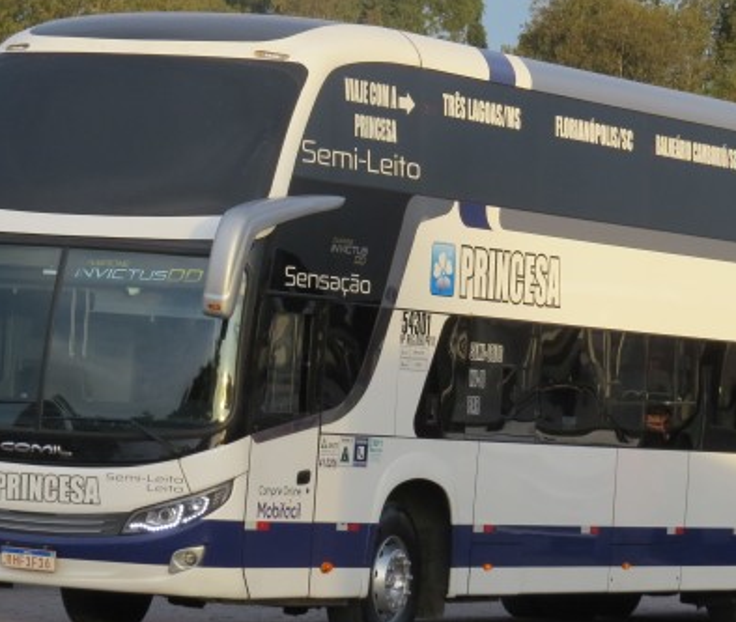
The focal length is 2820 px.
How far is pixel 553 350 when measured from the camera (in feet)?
63.5

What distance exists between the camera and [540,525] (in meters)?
19.3

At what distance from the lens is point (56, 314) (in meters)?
16.5

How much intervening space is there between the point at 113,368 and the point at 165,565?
3.89 ft

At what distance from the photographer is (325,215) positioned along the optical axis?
671 inches

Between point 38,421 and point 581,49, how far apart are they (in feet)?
208

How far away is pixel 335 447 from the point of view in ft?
56.2

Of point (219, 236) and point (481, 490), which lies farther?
point (481, 490)

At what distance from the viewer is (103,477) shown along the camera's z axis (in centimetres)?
1630

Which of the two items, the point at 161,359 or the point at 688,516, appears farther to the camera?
the point at 688,516

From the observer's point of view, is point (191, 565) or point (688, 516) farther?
point (688, 516)

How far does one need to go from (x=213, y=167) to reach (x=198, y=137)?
0.24m

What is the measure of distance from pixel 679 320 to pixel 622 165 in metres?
1.32

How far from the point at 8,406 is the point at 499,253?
12.4ft

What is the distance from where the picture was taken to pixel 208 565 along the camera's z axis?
1623 centimetres

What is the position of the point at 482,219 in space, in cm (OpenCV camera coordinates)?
(76, -60, 1859)

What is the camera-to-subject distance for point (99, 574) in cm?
1624

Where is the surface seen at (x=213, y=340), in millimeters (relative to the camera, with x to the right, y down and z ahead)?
(-891, 173, 16319)

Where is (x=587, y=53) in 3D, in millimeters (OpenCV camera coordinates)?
(6165, -7241, 78986)

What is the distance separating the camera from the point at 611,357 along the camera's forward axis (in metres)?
20.1

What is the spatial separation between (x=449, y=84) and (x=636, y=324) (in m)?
2.77
